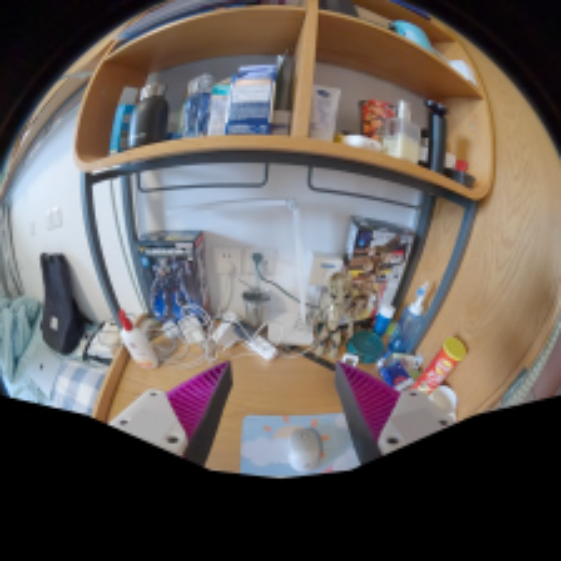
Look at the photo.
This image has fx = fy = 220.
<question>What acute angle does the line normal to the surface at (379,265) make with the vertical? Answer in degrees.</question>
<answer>90</answer>
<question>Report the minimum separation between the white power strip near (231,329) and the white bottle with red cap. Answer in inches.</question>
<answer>6.8</answer>
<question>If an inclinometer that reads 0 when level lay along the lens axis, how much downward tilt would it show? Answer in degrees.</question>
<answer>33</answer>
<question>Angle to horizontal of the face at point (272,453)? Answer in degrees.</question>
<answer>1</answer>
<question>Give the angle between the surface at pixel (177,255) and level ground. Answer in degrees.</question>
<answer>89</answer>
